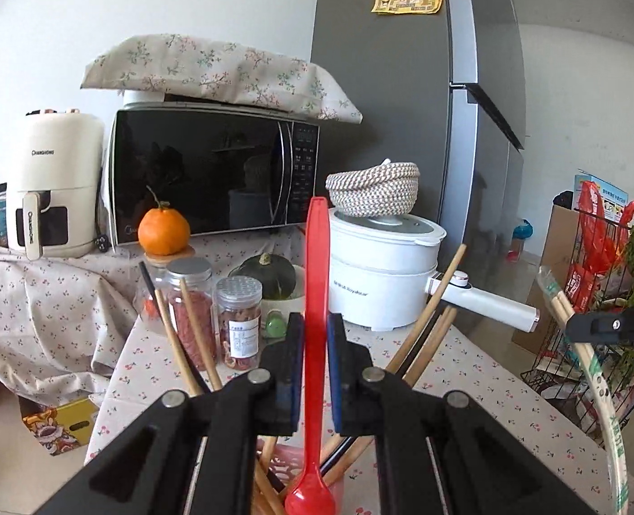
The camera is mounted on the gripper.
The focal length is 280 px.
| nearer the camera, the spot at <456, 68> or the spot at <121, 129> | the spot at <121, 129> |
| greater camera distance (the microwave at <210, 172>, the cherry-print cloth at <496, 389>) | the microwave |
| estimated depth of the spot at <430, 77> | 0.53 m |
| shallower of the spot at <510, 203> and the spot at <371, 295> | the spot at <371, 295> |
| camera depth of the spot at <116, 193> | 0.37 m |
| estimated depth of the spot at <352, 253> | 0.43 m |
